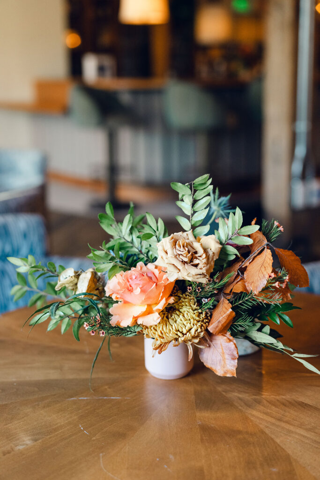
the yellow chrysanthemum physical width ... 8.1 centimetres
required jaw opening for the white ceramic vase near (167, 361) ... 7.3 centimetres
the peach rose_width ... 9.7 centimetres
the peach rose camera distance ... 106.0 centimetres
